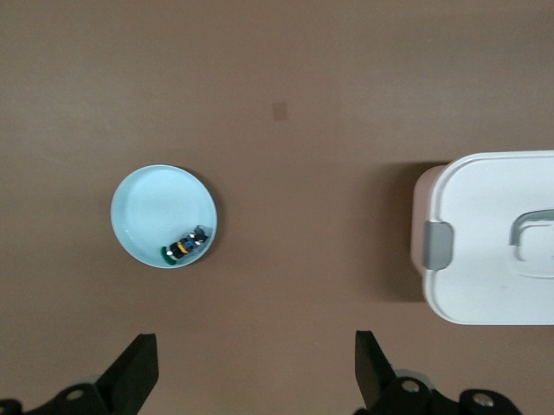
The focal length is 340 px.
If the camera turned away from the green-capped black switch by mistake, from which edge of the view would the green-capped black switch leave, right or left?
left
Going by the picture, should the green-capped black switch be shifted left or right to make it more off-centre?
left
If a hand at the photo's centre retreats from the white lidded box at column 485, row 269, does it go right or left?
left
